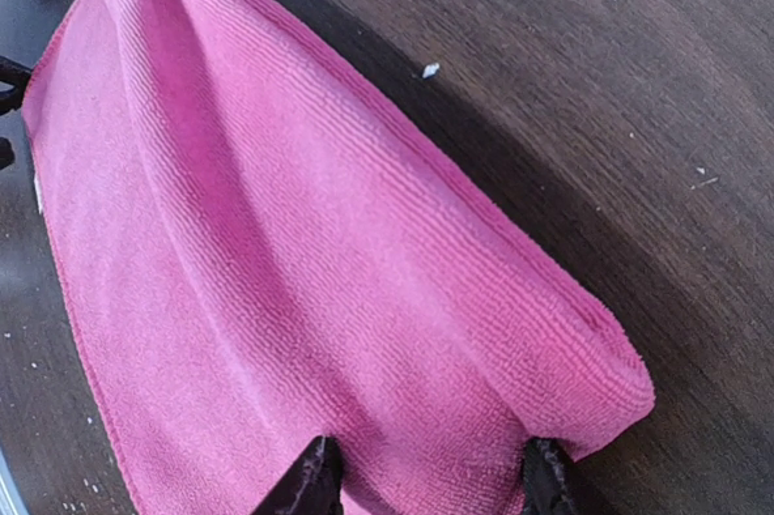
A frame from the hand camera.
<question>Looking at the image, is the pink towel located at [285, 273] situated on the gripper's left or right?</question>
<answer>left</answer>
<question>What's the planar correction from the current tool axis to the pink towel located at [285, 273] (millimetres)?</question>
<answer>left 35 millimetres, up 34 millimetres</answer>
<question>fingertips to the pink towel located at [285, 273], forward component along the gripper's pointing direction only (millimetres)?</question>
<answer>around 26 millimetres</answer>
